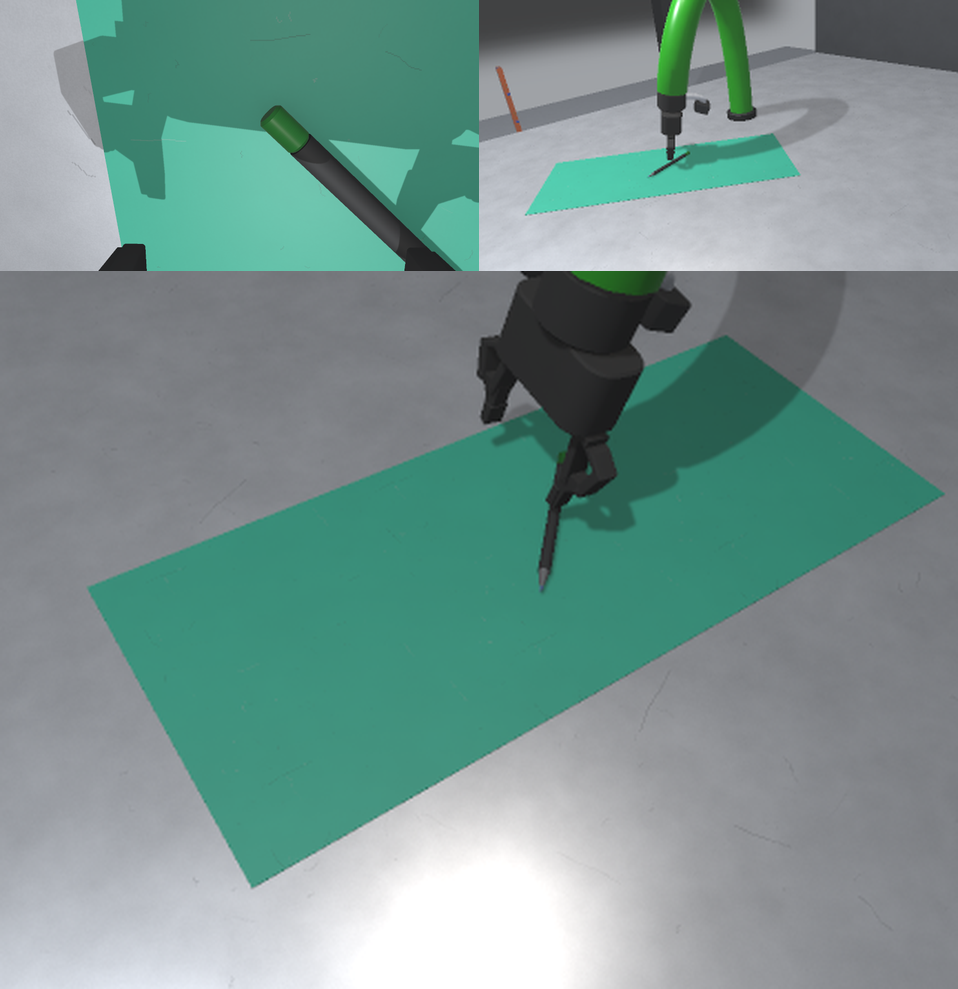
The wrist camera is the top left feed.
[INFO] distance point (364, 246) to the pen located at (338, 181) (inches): 1.3
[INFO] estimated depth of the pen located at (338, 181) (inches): 4.5
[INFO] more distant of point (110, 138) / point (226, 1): point (110, 138)
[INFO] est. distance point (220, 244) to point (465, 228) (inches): 3.3
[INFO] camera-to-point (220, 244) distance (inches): 5.6
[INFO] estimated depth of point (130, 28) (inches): 4.5
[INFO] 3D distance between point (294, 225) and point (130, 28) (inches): 3.3
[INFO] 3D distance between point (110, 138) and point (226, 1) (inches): 2.4
